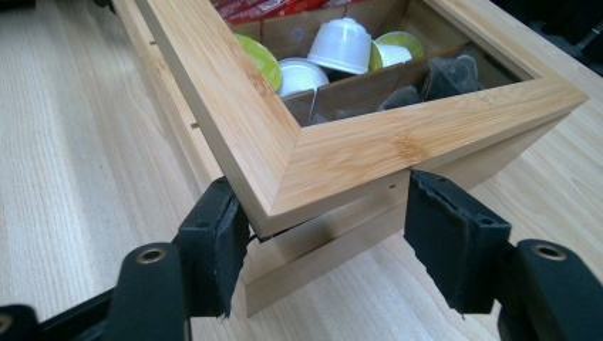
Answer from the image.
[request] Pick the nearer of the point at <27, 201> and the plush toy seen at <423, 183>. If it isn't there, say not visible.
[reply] not visible
[request] Where in the image can you see the tea box lid? If it isn't there, say not visible.
[reply] <370, 141>
